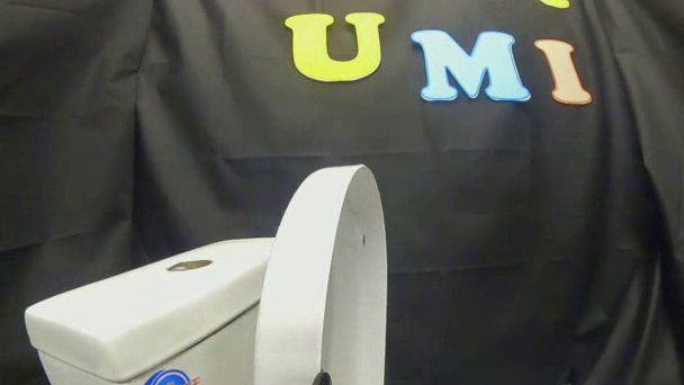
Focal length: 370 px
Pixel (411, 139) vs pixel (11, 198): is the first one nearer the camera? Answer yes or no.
no
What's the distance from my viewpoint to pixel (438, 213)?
112.9 cm
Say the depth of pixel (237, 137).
112.4 cm
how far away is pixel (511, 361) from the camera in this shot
108.2 cm
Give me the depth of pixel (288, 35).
122.7 cm
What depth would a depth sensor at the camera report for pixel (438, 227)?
112.2 cm
